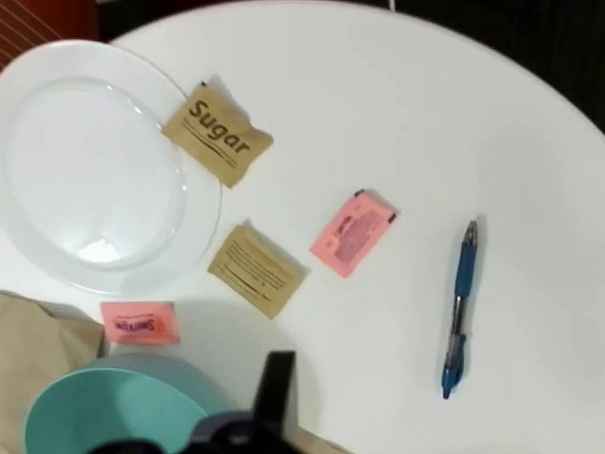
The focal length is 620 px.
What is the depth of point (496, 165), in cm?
40.6
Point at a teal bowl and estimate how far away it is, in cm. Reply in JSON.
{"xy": [140, 397], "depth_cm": 52.1}
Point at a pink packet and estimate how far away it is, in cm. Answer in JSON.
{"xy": [353, 232], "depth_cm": 43.6}
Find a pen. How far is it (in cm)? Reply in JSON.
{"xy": [466, 263], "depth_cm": 42.8}
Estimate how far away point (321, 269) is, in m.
0.452
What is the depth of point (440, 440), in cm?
49.6
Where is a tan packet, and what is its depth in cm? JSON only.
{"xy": [211, 128], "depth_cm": 41.5}
